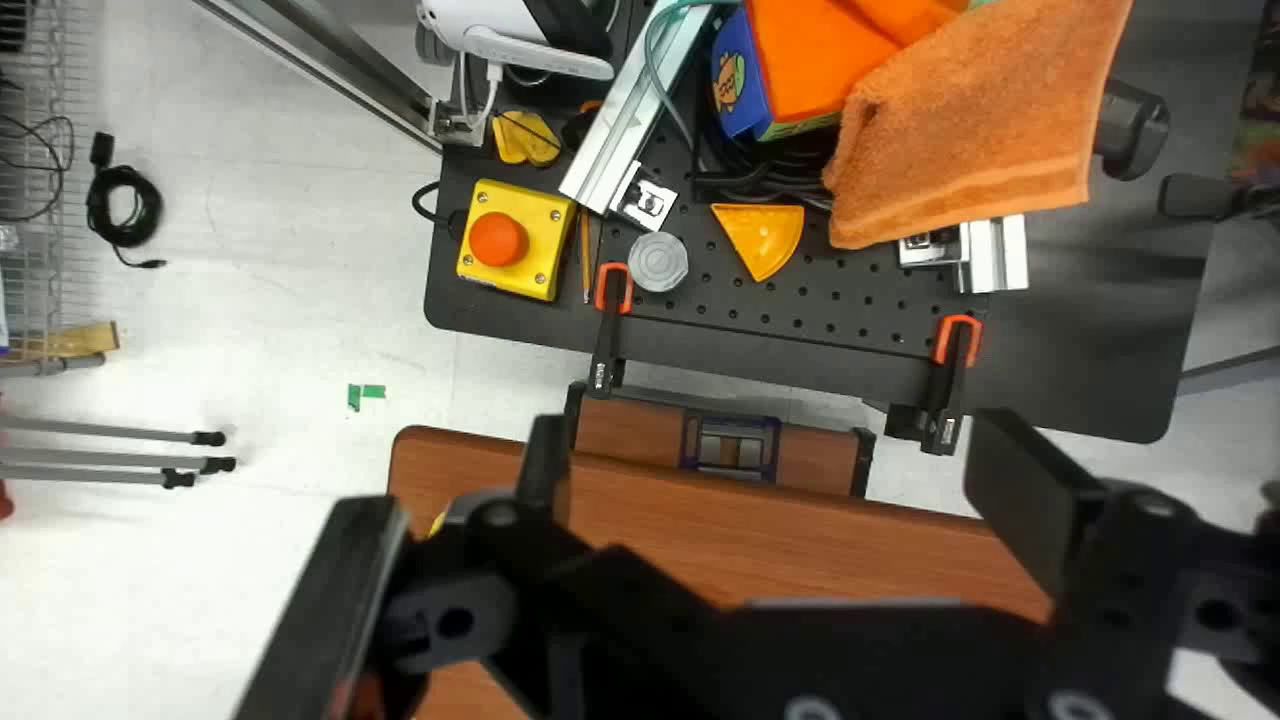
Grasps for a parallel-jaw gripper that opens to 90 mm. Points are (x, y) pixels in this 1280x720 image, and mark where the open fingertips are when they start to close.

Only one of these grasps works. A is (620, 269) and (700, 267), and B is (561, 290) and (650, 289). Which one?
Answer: A

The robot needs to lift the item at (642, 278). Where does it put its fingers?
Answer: [[633, 227], [687, 291]]

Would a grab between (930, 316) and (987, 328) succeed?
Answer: No

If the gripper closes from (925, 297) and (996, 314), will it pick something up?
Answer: No

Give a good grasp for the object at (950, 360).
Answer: [[908, 378], [974, 385]]

